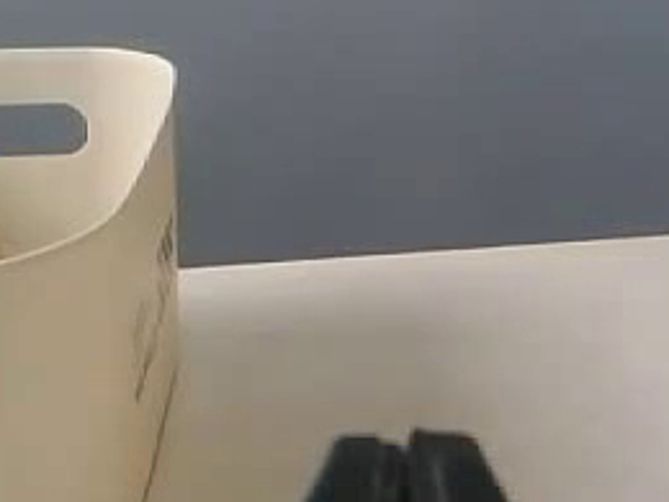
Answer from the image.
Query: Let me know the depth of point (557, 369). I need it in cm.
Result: roughly 58.0 cm
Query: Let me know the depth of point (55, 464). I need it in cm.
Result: roughly 41.5 cm
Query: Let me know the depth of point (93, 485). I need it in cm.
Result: roughly 43.2 cm
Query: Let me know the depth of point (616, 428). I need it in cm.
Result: roughly 53.2 cm
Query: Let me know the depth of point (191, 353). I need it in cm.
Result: roughly 61.2 cm
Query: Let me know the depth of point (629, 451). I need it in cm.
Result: roughly 51.6 cm
